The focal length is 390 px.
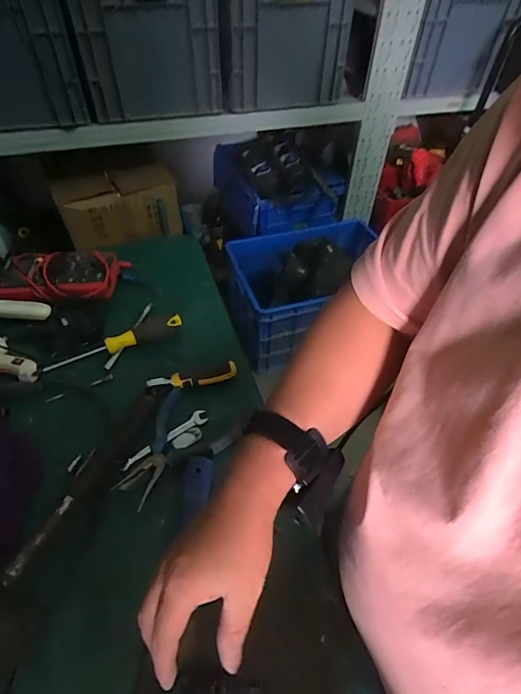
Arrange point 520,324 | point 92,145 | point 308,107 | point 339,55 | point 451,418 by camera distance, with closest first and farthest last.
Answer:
point 520,324 < point 451,418 < point 339,55 < point 92,145 < point 308,107

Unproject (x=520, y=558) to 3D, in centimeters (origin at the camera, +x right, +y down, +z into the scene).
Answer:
(12.9, 10.5, 19.6)

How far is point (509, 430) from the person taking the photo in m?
0.189

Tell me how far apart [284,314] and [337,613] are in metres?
1.086

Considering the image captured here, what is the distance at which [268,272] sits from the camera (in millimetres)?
1540

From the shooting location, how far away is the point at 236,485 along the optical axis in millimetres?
293

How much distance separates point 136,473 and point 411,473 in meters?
0.316

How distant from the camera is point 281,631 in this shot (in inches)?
14.39

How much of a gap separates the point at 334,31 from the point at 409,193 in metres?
0.899

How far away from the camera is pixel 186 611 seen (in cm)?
26.6

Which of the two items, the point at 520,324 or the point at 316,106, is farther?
the point at 316,106

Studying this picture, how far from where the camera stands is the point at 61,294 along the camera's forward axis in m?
0.618

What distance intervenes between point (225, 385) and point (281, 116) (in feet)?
4.633

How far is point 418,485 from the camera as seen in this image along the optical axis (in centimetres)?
25.1

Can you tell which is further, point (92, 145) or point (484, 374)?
point (92, 145)

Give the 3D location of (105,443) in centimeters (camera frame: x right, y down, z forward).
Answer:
(-18.8, 11.7, 47.7)

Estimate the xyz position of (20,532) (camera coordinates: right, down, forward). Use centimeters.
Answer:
(-25.0, 19.3, 41.0)

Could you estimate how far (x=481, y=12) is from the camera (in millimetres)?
1312

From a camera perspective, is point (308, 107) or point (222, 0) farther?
point (308, 107)

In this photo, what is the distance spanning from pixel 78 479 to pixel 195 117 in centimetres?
138.6

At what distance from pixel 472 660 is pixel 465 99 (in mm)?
1863

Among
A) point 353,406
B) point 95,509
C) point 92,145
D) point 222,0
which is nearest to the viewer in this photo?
point 353,406

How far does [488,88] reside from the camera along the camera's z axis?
1296mm
